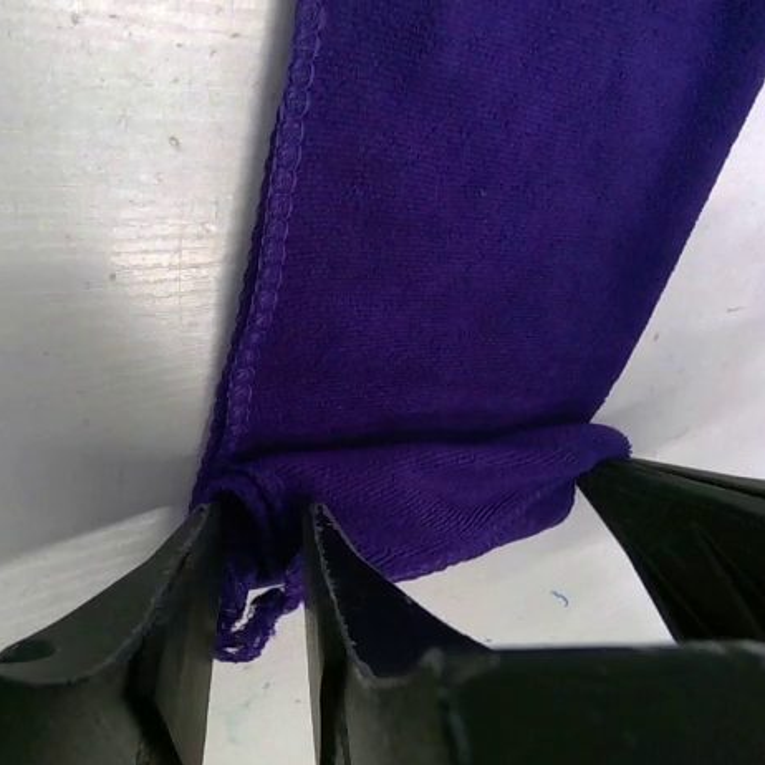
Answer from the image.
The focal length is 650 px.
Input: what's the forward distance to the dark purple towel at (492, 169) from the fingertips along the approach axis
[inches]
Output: 2.4 inches
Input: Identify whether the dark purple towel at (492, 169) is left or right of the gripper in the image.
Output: right
